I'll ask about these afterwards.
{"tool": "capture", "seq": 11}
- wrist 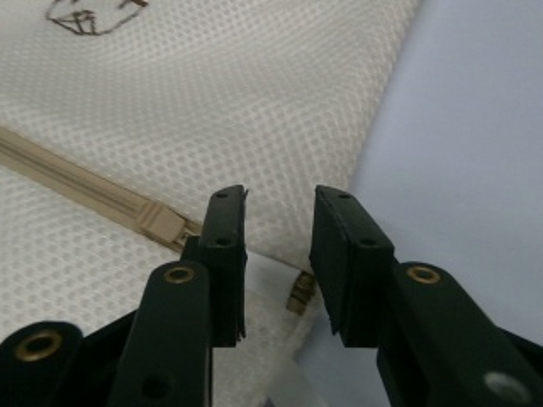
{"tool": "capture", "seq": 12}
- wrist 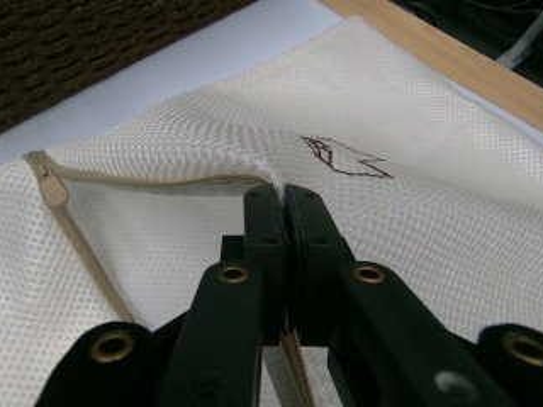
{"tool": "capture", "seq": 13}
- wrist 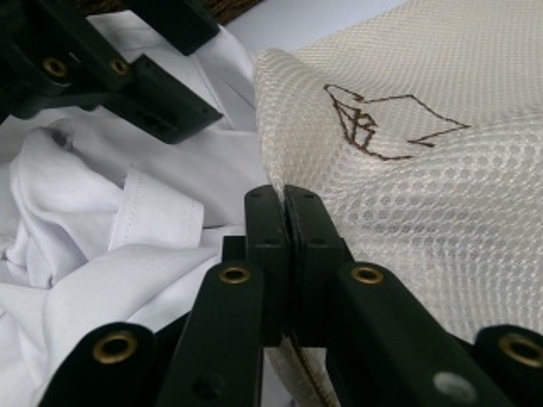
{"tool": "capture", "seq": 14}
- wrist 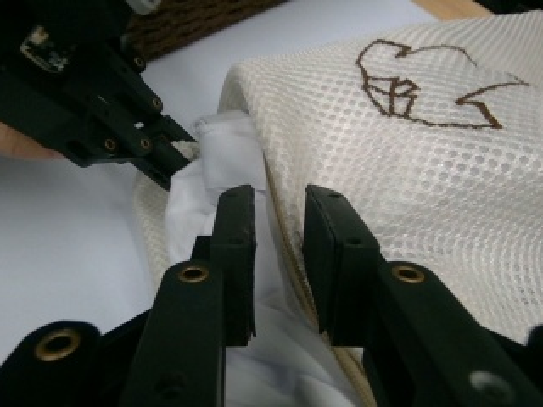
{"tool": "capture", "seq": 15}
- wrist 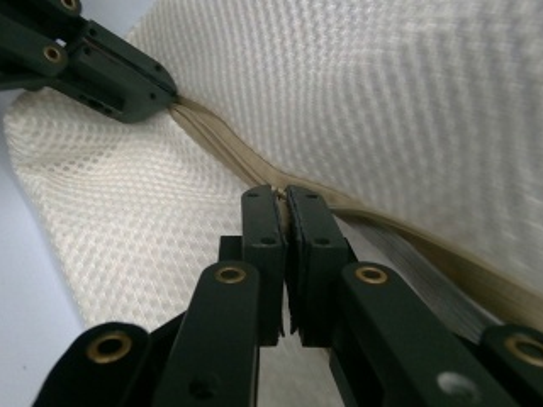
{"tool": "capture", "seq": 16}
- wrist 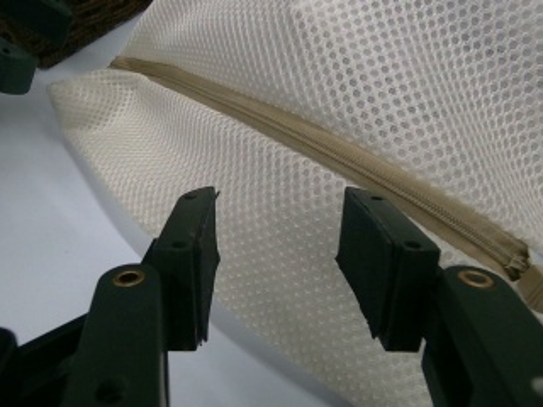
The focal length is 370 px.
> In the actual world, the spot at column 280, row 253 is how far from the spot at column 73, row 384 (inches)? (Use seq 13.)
Around 1.7 inches
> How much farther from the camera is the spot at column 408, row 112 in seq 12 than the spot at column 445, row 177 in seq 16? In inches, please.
6.8 inches
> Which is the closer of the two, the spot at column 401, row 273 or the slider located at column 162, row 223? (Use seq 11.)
The spot at column 401, row 273
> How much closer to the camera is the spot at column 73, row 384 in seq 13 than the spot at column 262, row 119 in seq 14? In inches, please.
3.4 inches
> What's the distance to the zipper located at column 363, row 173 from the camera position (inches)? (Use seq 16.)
Around 5.5 inches
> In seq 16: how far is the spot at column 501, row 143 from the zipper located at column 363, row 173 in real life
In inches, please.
Around 2.3 inches
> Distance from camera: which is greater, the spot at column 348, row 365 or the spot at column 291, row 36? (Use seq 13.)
The spot at column 291, row 36
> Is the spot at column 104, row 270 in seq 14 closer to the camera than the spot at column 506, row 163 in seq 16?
No
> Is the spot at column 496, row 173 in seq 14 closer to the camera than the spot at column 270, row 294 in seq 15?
No
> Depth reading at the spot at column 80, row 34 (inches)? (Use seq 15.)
Around 5.1 inches
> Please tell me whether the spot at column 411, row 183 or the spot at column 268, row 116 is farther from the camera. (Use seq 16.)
The spot at column 268, row 116
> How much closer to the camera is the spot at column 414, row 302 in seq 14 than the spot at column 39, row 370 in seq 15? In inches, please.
2.6 inches
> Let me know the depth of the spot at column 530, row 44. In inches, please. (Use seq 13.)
Around 10.0 inches
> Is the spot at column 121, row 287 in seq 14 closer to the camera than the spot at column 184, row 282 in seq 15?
No
